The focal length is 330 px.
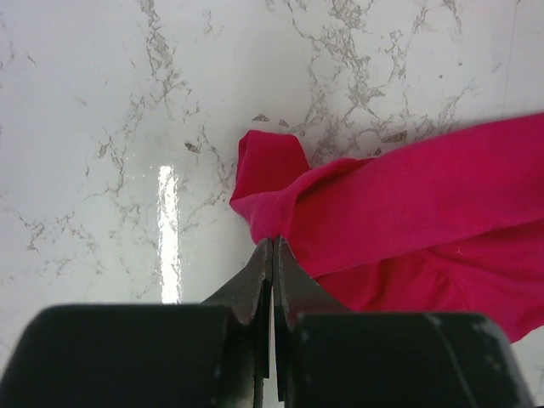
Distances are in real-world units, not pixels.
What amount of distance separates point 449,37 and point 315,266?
243 mm

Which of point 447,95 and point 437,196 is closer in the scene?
point 437,196

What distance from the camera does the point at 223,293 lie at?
0.286ft

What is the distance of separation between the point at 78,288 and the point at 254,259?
237mm

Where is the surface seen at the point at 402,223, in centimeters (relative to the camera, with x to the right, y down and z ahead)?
(10.3, 1.4, 27.2)

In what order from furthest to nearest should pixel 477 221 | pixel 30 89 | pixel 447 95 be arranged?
1. pixel 447 95
2. pixel 477 221
3. pixel 30 89

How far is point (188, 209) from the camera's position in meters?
0.29

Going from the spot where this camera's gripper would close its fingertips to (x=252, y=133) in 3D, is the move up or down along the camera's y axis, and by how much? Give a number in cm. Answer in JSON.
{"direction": "up", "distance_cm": 7.9}

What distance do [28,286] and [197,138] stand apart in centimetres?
18.7

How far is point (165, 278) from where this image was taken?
29.2 cm

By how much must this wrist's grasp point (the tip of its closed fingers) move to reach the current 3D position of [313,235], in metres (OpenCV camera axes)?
(0.030, 0.005, 0.109)

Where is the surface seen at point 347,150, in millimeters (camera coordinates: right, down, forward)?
(64, -50, 303)

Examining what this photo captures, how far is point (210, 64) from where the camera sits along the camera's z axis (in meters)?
0.27

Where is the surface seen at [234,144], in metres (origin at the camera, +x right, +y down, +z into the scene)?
(-0.036, -0.052, 0.286)

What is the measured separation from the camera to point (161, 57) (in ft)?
0.88

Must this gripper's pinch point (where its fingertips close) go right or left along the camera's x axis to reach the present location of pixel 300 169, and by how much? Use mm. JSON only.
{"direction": "right", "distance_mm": 21}

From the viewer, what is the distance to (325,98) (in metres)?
0.29

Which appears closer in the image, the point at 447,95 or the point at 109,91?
the point at 109,91

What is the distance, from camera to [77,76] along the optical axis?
0.848 ft

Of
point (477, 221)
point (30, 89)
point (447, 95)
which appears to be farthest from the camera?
point (447, 95)

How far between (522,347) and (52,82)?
1.732 feet

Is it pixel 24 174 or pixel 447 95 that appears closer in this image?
pixel 24 174

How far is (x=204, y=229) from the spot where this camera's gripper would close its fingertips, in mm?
155

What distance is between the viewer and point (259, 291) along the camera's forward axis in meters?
0.09

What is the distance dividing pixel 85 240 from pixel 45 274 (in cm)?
4.4

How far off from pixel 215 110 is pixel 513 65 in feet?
0.95

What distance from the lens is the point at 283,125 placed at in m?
0.29
